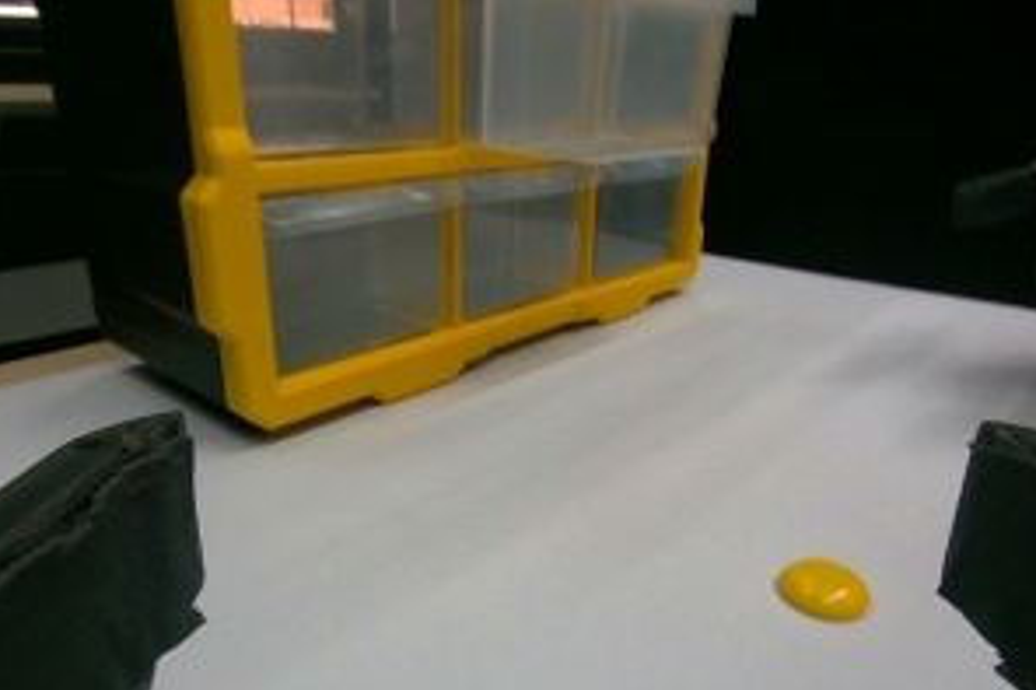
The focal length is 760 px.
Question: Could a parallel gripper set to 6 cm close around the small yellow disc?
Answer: yes

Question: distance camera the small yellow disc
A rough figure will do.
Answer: about 25 cm

